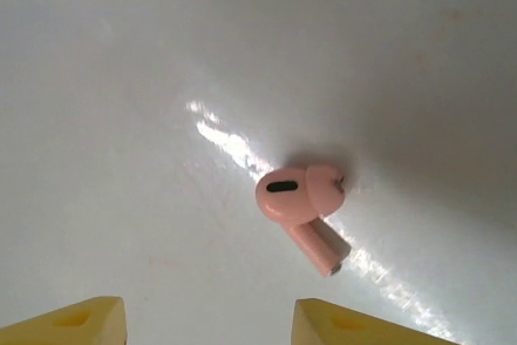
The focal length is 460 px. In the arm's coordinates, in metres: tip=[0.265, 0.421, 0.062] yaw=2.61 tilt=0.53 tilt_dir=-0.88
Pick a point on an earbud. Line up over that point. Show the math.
Earbud: at (294, 195)
Where the gripper would land: (285, 231)
Error right in the image ≈ 0.006 m
Error up in the image ≈ 0.016 m
Image right, in the arm's axes = (cos(yaw), sin(yaw)) = (cos(2.61), sin(2.61)) = (-0.862, 0.507)
Image up, in the arm's axes = (-sin(yaw), cos(yaw)) = (-0.507, -0.862)
Move = error right · image right + error up · image up = 0.006 · (-0.862, 0.507) + 0.016 · (-0.507, -0.862) = (-0.013, -0.011) m
New position = tip + move = (0.265, 0.421) + (-0.013, -0.011) = (0.252, 0.410) m
Length of the move = √((-0.013)² + (-0.011)²) = 0.017 m
Already lined up (within 0.02 m)? 0.017 < 0.02, so yes
